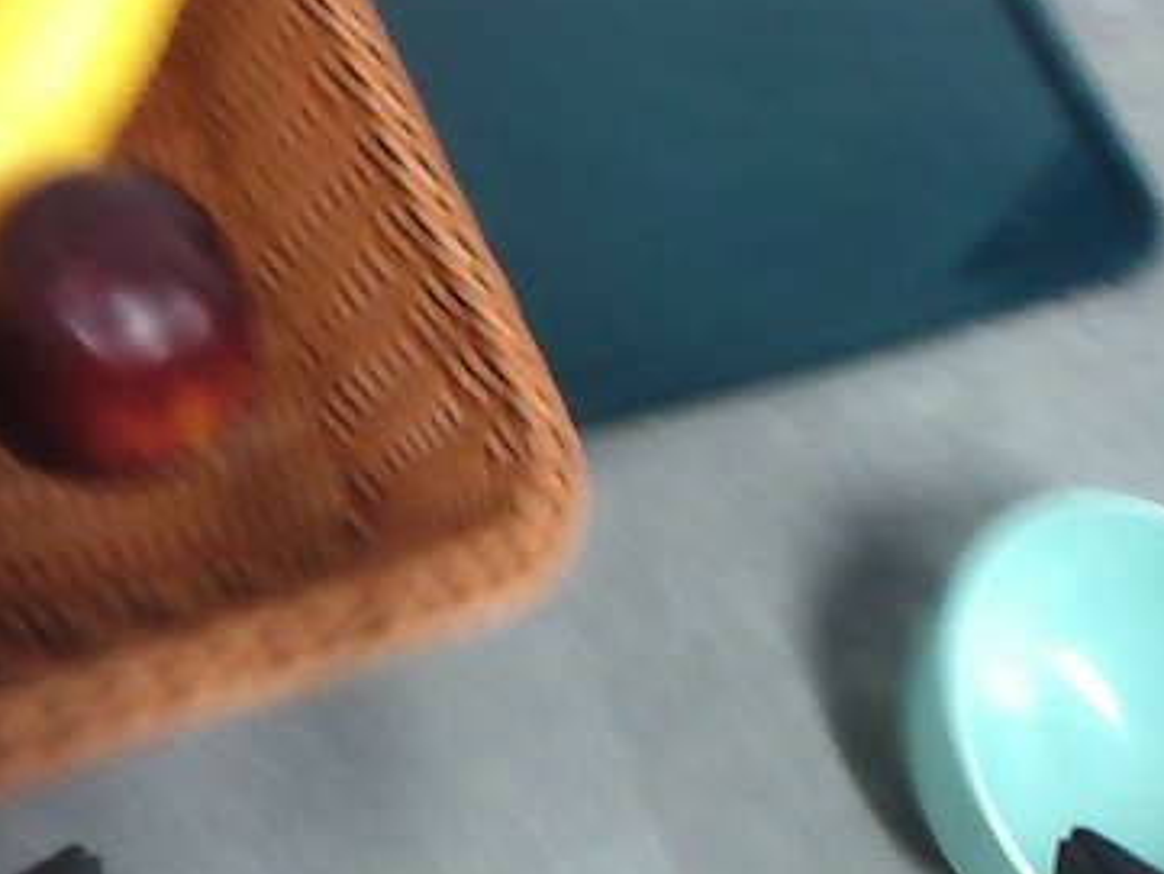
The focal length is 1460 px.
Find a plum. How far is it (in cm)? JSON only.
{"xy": [111, 324], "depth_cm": 28.7}
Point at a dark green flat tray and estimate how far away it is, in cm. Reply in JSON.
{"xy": [739, 127], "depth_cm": 45.4}
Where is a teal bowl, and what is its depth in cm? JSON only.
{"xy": [1143, 717], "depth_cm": 42.0}
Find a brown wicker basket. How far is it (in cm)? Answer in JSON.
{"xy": [353, 398], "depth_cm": 35.0}
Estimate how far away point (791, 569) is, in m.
0.404
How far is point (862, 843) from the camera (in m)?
0.379
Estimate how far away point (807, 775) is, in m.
0.381
